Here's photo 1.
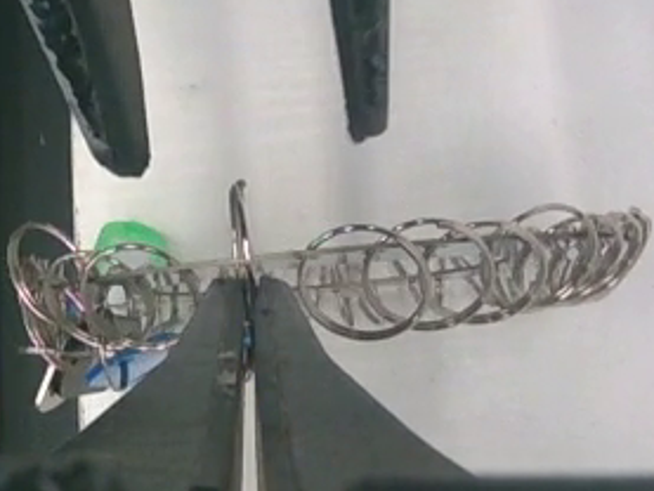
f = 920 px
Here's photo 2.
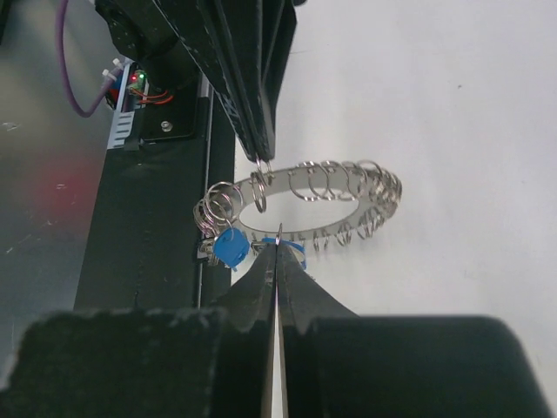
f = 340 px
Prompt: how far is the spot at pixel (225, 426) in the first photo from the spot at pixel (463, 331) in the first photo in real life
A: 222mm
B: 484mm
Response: A: 222mm

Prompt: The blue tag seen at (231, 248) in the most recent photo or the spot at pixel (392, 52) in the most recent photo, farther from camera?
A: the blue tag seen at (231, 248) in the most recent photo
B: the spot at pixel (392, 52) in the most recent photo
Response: B: the spot at pixel (392, 52) in the most recent photo

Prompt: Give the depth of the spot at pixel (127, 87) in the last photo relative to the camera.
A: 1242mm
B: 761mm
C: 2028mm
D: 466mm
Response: D: 466mm

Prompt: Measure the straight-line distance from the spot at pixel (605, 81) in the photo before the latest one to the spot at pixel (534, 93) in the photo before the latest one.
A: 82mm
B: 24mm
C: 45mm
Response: B: 24mm

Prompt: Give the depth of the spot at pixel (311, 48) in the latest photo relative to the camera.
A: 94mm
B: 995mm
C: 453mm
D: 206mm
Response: C: 453mm

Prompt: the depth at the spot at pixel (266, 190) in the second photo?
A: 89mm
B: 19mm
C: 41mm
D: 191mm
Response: D: 191mm

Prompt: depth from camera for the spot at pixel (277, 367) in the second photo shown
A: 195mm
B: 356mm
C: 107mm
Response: C: 107mm

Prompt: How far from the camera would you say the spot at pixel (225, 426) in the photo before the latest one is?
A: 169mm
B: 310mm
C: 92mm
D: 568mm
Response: C: 92mm

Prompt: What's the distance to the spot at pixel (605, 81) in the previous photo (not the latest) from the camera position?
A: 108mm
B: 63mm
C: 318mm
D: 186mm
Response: C: 318mm

